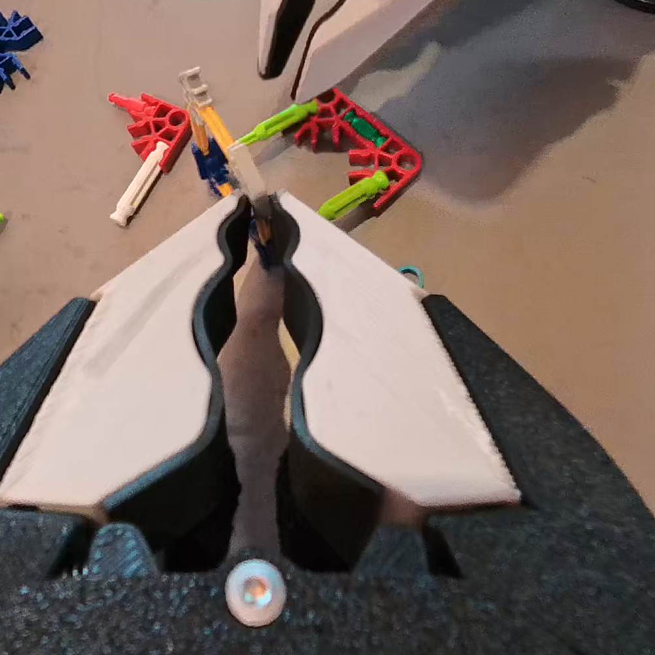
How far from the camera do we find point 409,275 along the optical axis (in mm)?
170

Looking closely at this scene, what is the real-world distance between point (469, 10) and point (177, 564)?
21.0 centimetres

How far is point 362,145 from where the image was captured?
17.6 cm

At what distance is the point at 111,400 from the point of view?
0.247ft

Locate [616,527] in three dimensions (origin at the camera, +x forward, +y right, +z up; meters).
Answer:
(0.069, 0.032, -0.022)

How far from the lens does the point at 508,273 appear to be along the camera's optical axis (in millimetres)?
170

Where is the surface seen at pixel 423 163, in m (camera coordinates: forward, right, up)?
(0.178, 0.032, 0.057)

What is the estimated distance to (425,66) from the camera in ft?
0.61

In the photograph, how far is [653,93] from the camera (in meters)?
0.18

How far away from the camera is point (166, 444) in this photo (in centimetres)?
7.0

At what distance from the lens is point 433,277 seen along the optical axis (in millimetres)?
170

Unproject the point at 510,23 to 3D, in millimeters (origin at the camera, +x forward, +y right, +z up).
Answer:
(188, 66, 112)

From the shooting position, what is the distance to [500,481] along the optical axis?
72 mm
